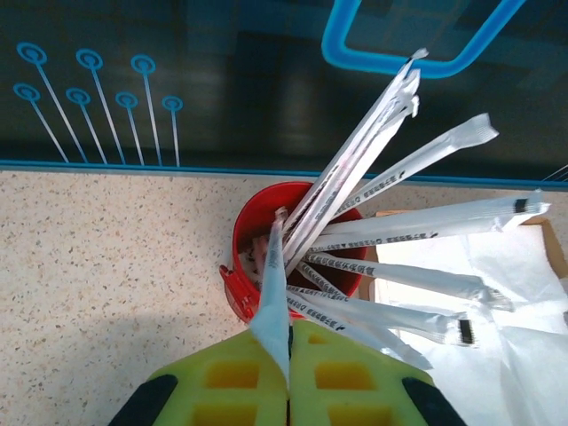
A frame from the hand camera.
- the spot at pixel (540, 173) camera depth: 47.5 centimetres.
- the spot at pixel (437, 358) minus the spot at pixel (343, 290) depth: 6.3 centimetres.
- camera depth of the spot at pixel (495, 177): 47.4 centimetres.
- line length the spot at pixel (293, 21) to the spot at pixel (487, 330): 30.9 centimetres.
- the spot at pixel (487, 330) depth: 31.3 centimetres.
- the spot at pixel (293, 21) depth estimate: 23.8 centimetres.
